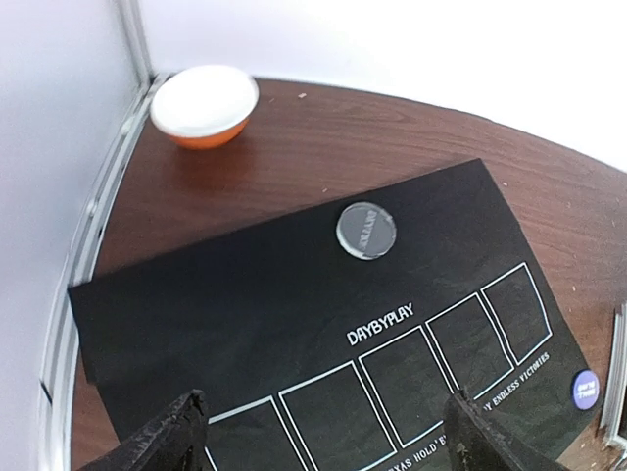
How far ahead along the tool axis is the grey disc at [366, 228] from the TCP (mm)? Digits only. 243
How far does the TCP still need to travel forward to reach the level of the purple disc at [586, 390] (mm)? Digits only. 123
What's the left-right separation from the fingertips to the purple disc at [586, 390] (mm)? Digits only. Positive means right. 310
